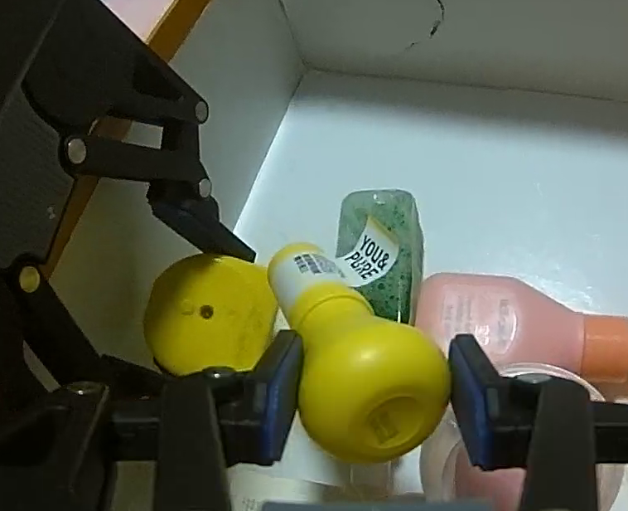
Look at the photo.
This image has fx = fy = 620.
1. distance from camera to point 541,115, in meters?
approx. 0.294 m
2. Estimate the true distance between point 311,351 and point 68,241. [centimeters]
approx. 10.9 cm
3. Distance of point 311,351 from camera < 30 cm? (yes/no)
yes
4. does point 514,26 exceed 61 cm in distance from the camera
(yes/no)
no
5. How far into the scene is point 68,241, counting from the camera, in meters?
approx. 0.202 m
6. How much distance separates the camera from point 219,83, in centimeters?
approx. 27.4 cm
